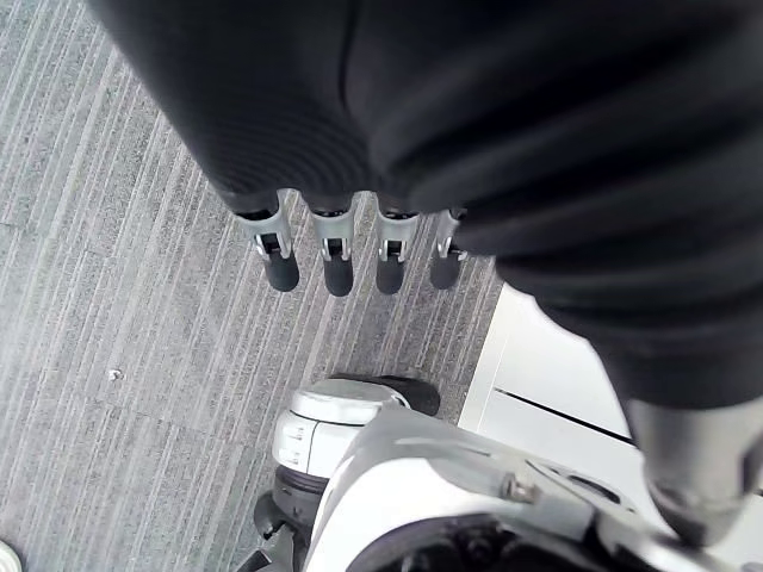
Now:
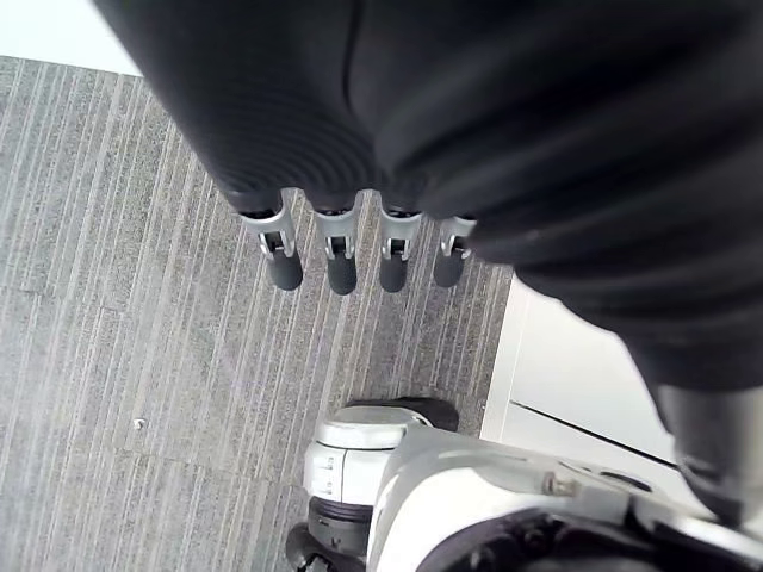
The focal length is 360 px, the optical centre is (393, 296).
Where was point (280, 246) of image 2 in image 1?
on the gripper
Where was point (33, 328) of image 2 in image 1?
[11, 264]
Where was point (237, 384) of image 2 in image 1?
[221, 345]
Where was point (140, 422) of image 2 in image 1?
[115, 373]
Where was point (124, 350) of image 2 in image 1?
[105, 298]
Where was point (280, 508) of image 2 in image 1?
[252, 473]
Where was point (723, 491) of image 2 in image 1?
moved
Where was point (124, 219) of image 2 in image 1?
[117, 161]
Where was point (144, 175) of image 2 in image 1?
[144, 117]
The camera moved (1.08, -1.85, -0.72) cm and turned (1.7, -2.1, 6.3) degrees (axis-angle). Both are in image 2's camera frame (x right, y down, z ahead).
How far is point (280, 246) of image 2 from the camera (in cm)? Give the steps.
Match in image 1: it moves with the camera, so can't triangulate
Estimated depth ≈ 15.6 cm
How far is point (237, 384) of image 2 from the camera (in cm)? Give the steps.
Match in image 1: (221, 345)
Lens distortion: small
Without the rotation = (221, 345) rotated by (-1.7, 2.1, -6.3) degrees = (243, 373)
Disparity in y = 373 - 384 = -11 px
Pixels from centre = 373 - 296 = 77 px
Depth = (focal length · move down - pixels from centre · move ahead) / disparity = (360 · (-1.85) - 77 · (-0.72)) / (-11) = (-666 - (-55.44)) / (-11) = -610.56 / (-11) = 55.5 cm
